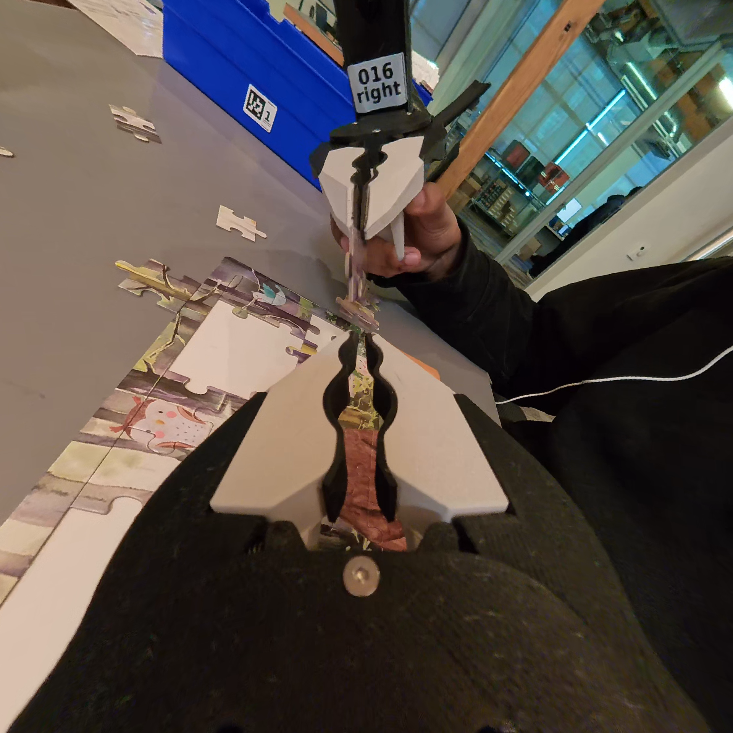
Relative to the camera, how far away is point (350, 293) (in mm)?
137

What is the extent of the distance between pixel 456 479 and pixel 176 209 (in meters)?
0.276

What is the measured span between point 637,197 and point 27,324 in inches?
136.12

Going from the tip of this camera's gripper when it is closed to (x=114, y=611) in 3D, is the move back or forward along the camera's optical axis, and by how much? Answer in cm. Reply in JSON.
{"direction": "back", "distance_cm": 10.4}

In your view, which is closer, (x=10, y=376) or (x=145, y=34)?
(x=10, y=376)

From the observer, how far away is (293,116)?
37.6 centimetres

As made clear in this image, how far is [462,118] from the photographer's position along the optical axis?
465.4cm

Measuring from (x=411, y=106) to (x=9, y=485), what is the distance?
1.026 ft

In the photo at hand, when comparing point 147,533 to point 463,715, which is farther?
point 147,533

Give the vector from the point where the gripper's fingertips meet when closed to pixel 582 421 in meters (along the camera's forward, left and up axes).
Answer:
(0.132, -0.200, -0.065)

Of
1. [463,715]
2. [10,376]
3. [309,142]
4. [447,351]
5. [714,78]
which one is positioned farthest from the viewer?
[714,78]

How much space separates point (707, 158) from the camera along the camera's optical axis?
210.1cm

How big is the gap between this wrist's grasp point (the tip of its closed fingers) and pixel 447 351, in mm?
226

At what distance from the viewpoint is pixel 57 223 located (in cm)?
17.3

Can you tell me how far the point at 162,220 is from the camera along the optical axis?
0.720 ft

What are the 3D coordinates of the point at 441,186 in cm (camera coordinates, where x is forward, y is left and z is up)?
(252.8, -61.7, 148.3)

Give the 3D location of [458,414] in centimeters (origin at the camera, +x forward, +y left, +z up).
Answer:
(8.9, -2.6, -1.4)

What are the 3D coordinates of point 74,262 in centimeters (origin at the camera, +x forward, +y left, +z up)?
(16.5, 15.7, 5.6)

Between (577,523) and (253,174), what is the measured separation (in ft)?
1.334

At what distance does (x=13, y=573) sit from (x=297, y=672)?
11.5 centimetres

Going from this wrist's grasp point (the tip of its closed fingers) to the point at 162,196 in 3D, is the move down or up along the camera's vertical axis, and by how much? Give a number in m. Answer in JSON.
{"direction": "up", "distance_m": 0.116}

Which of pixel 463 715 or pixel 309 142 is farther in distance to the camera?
pixel 309 142

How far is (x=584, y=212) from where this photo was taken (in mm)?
4097

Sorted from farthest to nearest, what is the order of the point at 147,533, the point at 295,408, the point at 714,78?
the point at 714,78, the point at 295,408, the point at 147,533

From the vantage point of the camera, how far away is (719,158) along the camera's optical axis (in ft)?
6.839

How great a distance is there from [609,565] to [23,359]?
0.203m

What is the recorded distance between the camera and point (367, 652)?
0.139 ft
